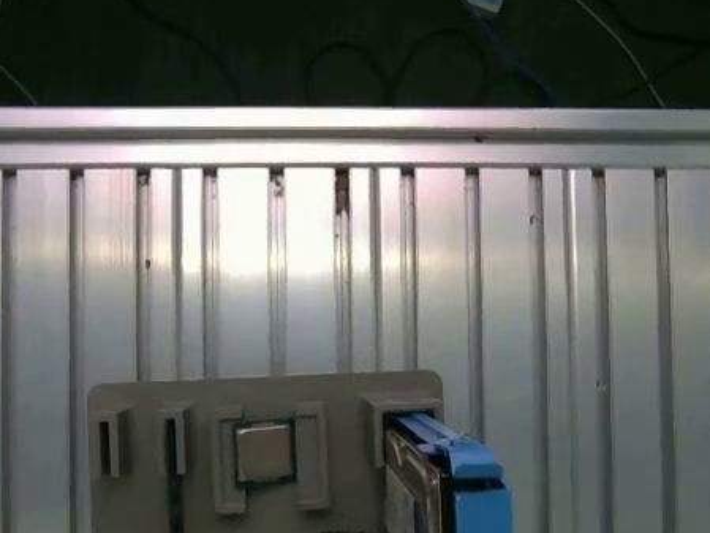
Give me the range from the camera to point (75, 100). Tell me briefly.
Its depth is about 1196 millimetres.
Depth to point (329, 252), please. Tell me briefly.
It's roughly 380 millimetres from the lens.
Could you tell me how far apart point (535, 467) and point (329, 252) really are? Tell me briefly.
It's about 181 millimetres.
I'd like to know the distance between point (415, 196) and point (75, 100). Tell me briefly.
About 1028 millimetres, straight-line.
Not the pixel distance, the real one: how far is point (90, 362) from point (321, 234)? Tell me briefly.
They're about 157 millimetres apart.
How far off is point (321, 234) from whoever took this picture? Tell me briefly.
Around 381 millimetres.
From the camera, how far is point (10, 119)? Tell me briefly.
About 366 millimetres from the camera.
